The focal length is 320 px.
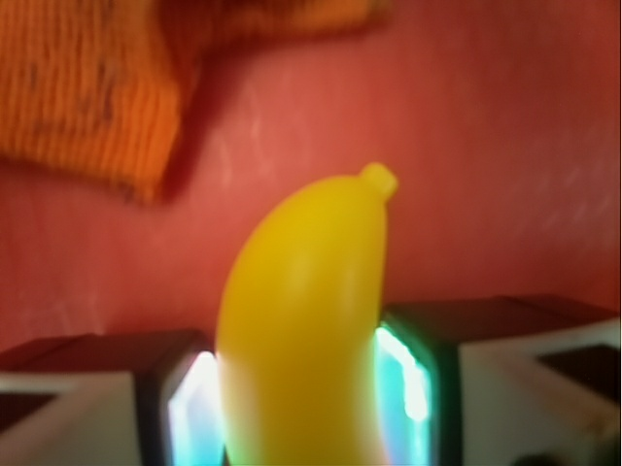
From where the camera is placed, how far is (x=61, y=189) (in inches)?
2.74

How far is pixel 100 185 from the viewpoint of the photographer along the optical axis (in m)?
0.07

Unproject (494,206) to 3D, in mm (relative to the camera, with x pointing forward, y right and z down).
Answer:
(73, 46, -7)

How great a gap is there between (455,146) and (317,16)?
4.1 centimetres

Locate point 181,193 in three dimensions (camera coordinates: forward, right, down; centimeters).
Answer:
(7.0, -2.5, -1.0)

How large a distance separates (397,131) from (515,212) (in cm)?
3.4

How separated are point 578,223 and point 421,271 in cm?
4.2

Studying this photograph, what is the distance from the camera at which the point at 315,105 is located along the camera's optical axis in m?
0.07

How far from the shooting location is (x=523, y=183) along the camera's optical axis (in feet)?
0.24

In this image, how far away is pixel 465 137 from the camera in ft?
0.23

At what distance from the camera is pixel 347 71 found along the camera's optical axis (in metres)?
0.07

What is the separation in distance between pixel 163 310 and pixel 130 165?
3.2 centimetres

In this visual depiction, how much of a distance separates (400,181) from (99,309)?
0.245 ft

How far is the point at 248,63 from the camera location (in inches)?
2.72

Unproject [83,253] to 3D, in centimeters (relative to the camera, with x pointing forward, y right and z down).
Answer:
(7.1, -4.8, 0.4)

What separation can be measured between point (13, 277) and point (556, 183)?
5.19 inches

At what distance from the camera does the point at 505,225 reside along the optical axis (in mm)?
73

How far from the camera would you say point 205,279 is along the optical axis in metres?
0.07
